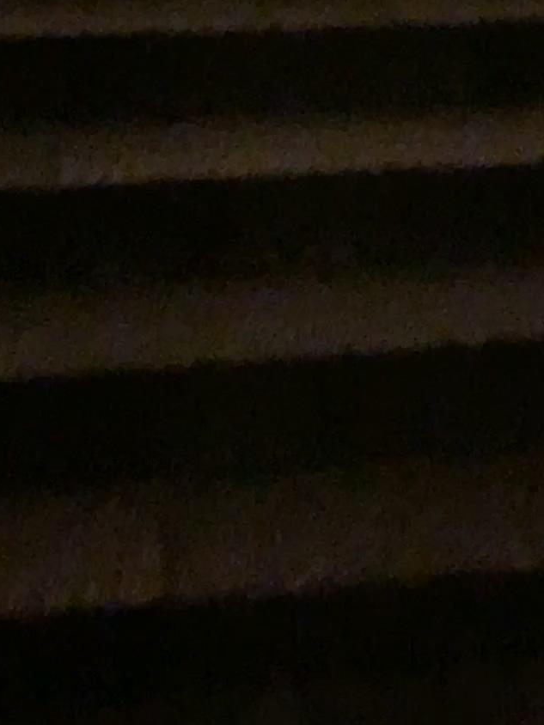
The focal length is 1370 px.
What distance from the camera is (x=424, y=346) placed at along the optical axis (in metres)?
1.98

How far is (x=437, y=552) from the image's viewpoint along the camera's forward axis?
72.5 inches

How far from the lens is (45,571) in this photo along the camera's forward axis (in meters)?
1.77

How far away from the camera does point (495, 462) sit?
1.98m
